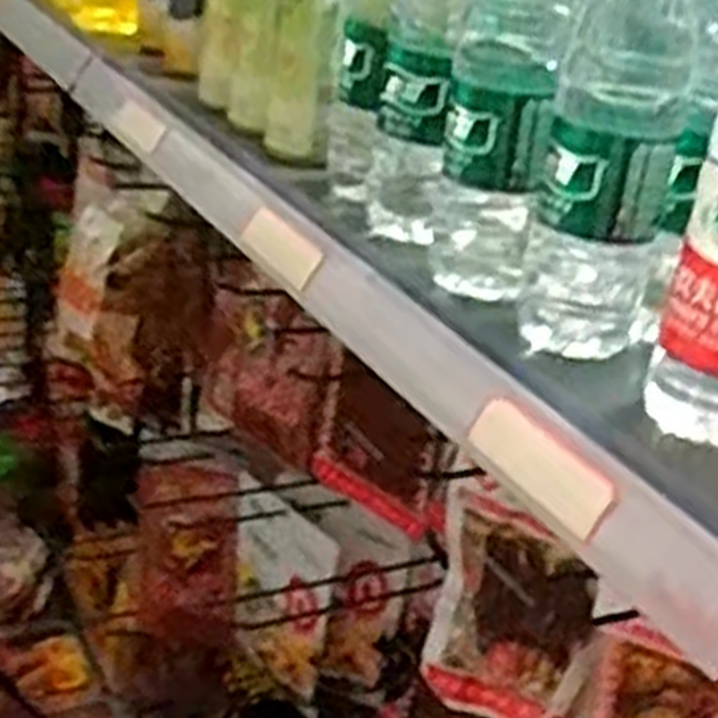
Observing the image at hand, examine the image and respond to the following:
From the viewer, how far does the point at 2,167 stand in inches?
91.44

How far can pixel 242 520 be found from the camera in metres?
1.291

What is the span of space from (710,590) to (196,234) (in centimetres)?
88.8

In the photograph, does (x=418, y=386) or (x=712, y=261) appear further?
(x=418, y=386)

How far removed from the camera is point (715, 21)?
566mm

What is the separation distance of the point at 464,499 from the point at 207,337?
51.5 cm

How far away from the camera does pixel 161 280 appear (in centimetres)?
130.2

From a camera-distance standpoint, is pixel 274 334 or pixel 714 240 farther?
pixel 274 334

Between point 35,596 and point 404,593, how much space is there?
2.844 feet

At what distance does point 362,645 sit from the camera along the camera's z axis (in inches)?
51.80

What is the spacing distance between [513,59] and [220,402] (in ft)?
2.700

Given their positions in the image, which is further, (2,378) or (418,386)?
(2,378)

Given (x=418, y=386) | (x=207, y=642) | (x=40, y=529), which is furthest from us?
(x=40, y=529)

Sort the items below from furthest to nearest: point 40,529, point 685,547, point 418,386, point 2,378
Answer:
point 2,378, point 40,529, point 418,386, point 685,547

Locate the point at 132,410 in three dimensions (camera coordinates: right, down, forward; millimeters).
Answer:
(-331, 77, 1761)

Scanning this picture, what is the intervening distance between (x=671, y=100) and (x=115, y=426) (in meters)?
1.337

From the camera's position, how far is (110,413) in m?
1.767

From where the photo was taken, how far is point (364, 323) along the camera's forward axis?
709 millimetres

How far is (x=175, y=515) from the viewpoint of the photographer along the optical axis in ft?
4.420

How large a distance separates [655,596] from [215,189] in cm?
47.8

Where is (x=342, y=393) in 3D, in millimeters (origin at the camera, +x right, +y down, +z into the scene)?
(-16, 33, 1148)

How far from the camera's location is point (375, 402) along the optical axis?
1.136 meters

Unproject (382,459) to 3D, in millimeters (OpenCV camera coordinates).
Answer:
(23, 100, 1167)
